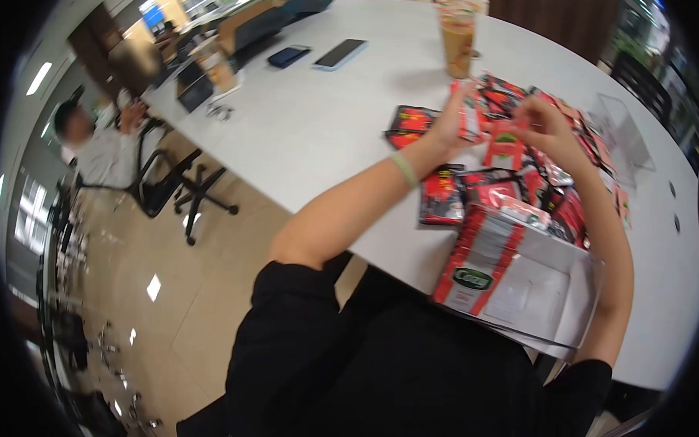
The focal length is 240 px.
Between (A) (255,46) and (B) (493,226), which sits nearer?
(B) (493,226)

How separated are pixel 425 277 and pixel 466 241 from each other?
7.6cm

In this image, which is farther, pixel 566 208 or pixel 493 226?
pixel 566 208

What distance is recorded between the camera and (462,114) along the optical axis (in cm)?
26.9

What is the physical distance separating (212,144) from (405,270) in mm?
489

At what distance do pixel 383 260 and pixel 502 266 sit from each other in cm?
14.4

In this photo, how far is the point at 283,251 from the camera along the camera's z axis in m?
0.262

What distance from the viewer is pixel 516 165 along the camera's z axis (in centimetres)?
24.7

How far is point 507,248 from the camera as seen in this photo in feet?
0.656

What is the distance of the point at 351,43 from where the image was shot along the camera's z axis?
0.497m

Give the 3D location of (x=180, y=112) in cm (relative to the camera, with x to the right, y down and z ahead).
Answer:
(-52.5, -31.3, 53.4)

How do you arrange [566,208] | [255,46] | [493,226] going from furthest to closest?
[255,46]
[566,208]
[493,226]

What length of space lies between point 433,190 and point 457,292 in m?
0.143

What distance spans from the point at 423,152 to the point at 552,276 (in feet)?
0.837

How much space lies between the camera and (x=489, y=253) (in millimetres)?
209

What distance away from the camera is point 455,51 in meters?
0.325

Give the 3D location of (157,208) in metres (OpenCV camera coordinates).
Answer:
(-0.945, -0.031, 0.874)

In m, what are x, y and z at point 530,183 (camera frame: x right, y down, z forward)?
(0.269, -0.048, 0.272)

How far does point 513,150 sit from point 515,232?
0.131 metres

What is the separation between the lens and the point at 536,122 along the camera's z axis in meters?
0.221

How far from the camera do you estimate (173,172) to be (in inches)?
33.81

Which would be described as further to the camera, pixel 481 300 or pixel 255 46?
pixel 255 46

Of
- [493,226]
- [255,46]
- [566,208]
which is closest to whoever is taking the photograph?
[493,226]
